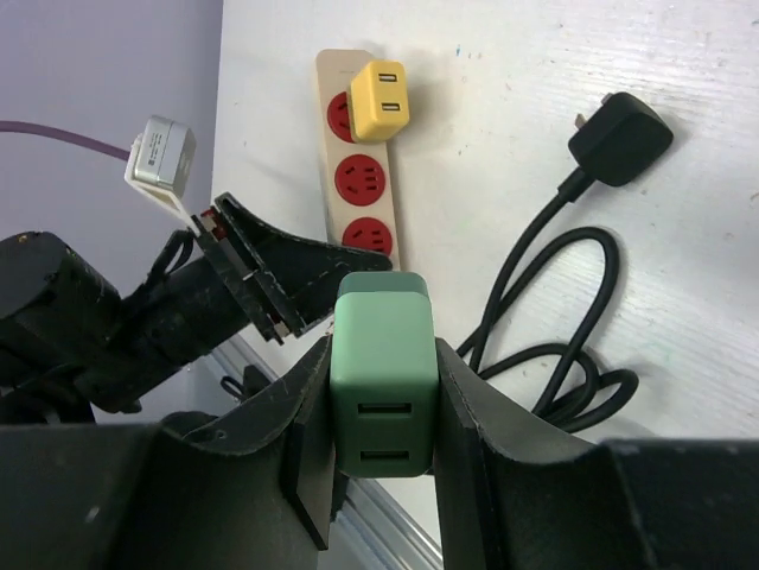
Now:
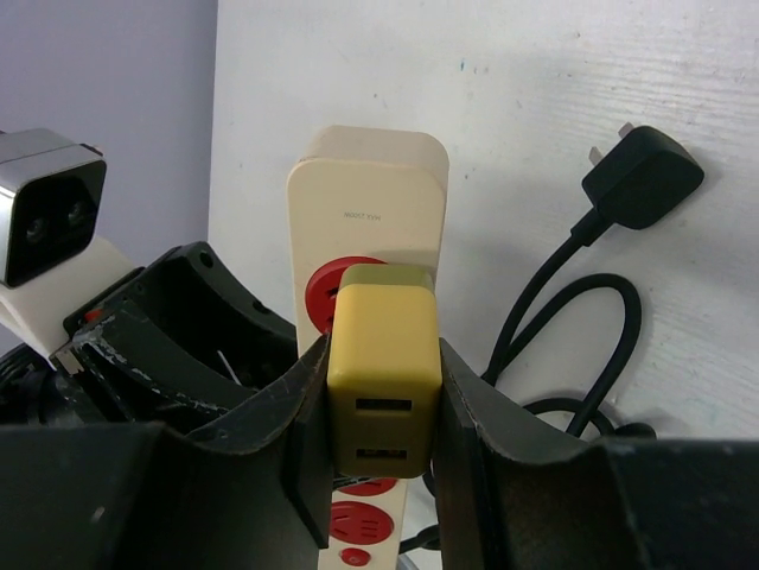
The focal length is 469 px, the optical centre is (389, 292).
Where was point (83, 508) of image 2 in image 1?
on the gripper
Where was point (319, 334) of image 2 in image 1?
moved
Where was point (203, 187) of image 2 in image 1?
[205, 165]
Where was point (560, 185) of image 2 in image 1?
[543, 160]
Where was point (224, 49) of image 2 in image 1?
[230, 31]
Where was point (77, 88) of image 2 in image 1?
[87, 65]
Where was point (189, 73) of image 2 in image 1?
[194, 53]
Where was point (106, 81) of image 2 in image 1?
[115, 59]
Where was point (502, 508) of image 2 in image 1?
on the gripper
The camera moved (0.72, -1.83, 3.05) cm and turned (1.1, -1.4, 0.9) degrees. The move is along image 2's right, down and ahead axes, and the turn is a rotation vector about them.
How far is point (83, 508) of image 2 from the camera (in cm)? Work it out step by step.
Same point in image 1: it moves with the camera, so can't triangulate
Depth ≈ 3.1 cm
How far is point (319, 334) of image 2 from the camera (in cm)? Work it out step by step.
Same point in image 1: it moved, so can't triangulate
Depth ≈ 15.5 cm
